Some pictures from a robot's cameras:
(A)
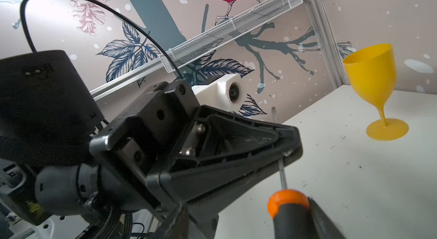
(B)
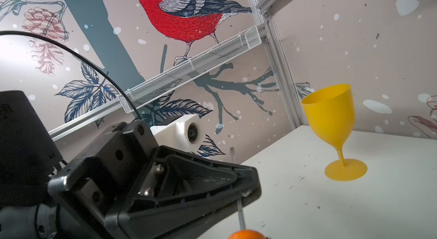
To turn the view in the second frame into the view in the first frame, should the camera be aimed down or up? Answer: down
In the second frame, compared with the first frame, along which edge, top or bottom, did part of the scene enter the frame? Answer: top
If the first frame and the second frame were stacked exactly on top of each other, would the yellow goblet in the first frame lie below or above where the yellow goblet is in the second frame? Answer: above
